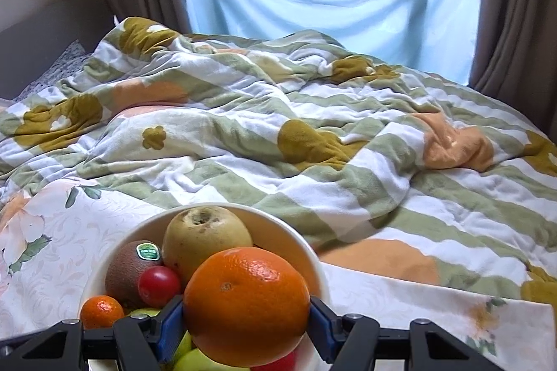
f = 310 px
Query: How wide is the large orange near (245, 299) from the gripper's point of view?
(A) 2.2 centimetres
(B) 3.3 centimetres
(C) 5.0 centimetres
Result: C
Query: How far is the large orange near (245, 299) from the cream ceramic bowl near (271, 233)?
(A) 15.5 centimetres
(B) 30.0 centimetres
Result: A
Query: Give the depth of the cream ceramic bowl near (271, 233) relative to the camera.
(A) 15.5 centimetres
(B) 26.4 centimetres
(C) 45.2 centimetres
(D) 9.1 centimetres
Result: B
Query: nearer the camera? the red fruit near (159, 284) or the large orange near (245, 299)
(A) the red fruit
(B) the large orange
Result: B
